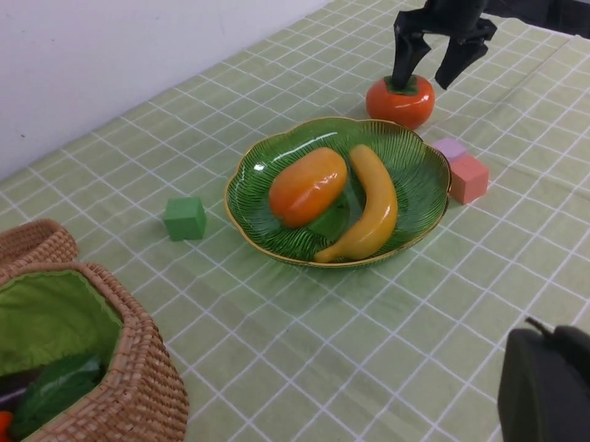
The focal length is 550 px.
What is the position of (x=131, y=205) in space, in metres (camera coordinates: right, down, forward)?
(-0.202, -0.019, 0.707)

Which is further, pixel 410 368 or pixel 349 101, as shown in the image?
pixel 349 101

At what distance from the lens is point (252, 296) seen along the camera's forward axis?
1.874ft

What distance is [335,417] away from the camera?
1.516 ft

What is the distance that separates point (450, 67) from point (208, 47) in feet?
1.373

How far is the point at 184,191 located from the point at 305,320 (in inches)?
10.45

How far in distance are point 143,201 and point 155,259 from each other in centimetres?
11.3

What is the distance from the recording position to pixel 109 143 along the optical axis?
822mm

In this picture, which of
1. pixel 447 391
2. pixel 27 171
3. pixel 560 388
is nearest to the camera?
pixel 560 388

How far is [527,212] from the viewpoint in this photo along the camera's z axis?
0.621m

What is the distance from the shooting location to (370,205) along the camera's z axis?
1.846ft

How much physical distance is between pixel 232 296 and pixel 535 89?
0.554 metres

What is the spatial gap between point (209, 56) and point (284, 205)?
449 mm

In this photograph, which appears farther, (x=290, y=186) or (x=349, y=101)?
(x=349, y=101)

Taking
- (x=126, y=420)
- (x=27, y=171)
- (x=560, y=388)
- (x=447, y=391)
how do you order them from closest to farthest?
(x=560, y=388) < (x=126, y=420) < (x=447, y=391) < (x=27, y=171)

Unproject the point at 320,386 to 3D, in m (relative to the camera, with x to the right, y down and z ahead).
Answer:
(0.022, 0.146, 0.486)

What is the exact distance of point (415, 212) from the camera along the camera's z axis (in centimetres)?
58.5

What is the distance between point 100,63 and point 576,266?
65.2cm

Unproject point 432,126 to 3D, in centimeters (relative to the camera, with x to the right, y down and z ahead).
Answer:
(19.1, -13.1, 76.4)

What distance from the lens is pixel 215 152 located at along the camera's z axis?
30.54 inches

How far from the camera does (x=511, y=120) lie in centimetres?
75.7

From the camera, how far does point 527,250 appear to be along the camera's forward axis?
577 millimetres

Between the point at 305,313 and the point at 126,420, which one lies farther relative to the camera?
the point at 305,313
